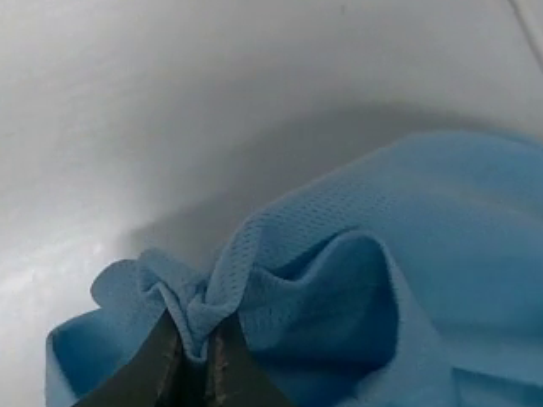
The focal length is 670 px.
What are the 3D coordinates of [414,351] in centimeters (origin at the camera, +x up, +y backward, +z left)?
(-4.9, -22.2, -4.7)

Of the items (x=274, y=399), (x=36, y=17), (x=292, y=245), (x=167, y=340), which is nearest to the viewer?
(x=274, y=399)

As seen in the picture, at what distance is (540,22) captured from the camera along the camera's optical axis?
29.2 cm

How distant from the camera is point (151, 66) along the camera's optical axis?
278 millimetres

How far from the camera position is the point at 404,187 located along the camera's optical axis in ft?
0.770

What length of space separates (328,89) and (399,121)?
0.033 metres

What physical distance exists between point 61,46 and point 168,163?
0.065 metres

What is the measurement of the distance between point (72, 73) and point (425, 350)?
176mm

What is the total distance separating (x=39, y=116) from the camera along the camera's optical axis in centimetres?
27.4

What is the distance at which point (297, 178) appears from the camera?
0.287 meters

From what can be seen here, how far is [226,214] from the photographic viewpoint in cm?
28.5

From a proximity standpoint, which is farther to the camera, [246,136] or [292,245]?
[246,136]

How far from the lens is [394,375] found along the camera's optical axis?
0.217 meters

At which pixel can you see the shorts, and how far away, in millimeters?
(365, 331), 220 millimeters

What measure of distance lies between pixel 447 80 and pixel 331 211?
0.358 feet

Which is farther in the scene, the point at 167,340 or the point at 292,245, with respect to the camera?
the point at 292,245

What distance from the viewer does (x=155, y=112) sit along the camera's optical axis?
279 mm

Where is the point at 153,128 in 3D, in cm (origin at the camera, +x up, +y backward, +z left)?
(3.2, -27.9, 5.0)
